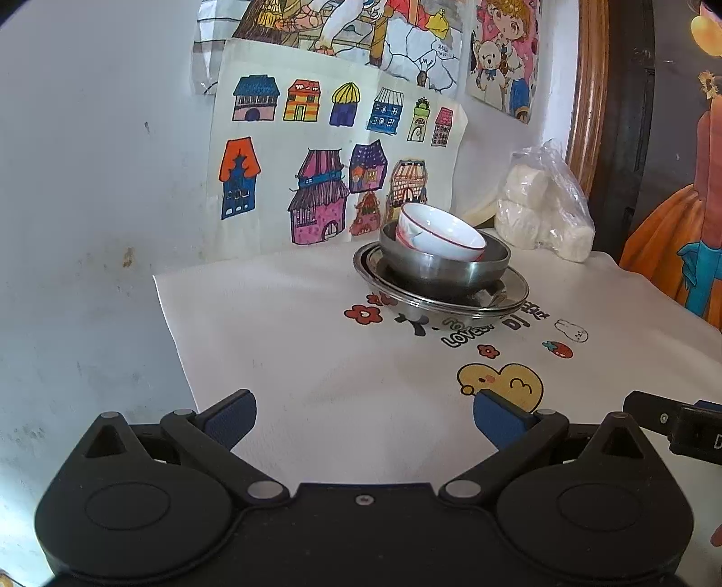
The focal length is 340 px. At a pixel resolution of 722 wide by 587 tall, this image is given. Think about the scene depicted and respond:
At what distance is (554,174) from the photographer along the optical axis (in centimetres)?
47.2

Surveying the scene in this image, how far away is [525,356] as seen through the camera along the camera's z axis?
259 mm

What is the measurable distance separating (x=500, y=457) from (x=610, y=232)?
3.238 feet

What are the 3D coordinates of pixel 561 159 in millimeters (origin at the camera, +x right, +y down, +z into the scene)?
(343, -266, 471)

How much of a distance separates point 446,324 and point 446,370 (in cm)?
6.2

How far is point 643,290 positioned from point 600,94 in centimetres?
44.1

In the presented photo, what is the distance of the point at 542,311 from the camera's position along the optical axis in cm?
33.8

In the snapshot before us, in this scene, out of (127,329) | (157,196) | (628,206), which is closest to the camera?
(157,196)

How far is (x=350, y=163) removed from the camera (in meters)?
0.375

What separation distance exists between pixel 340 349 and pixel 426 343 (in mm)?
67

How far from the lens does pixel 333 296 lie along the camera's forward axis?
0.304 m

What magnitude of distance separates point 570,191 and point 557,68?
15.27 inches

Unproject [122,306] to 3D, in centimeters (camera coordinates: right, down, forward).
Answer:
(-24.1, -0.6, 27.6)

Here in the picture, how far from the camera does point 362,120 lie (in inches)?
13.84

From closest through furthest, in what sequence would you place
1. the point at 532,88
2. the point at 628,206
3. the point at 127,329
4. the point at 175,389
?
the point at 127,329 < the point at 175,389 < the point at 532,88 < the point at 628,206

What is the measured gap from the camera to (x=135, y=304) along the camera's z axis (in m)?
0.284

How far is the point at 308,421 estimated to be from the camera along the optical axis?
0.180m

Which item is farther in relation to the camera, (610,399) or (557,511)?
(610,399)

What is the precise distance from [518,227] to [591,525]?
56.3 cm

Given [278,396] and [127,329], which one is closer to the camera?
[278,396]

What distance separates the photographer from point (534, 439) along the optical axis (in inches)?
2.96

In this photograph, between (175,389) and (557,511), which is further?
(175,389)

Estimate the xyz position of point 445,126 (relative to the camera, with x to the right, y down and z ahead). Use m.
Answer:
(0.122, -0.278, 0.440)
